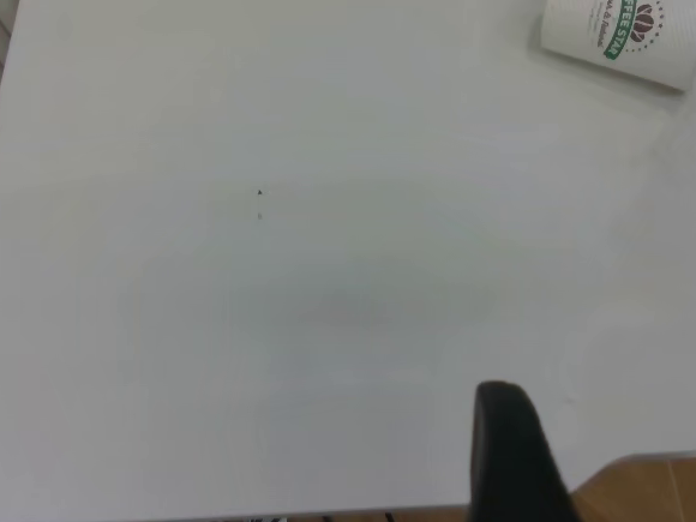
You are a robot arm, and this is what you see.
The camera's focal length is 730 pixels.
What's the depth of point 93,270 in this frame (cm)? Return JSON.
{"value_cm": 55}
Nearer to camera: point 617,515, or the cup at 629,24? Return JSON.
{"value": "cup at 629,24"}
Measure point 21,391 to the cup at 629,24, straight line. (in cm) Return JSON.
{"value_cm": 51}
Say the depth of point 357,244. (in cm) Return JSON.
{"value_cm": 55}
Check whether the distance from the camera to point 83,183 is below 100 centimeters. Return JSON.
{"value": true}
